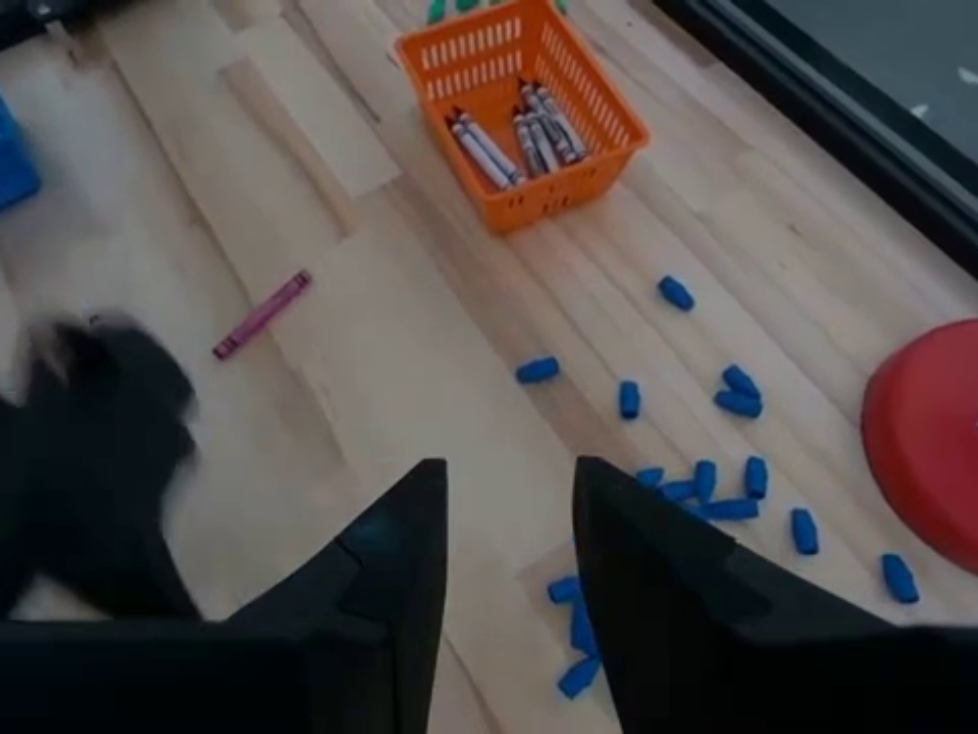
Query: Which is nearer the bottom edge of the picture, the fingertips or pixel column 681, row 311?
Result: the fingertips
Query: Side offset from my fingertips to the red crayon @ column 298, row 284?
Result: 4.2 in to the left
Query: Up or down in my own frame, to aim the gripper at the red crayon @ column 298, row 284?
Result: down
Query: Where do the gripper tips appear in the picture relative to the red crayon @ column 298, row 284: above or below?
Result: below
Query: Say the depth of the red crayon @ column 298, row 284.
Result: ~16.9 in
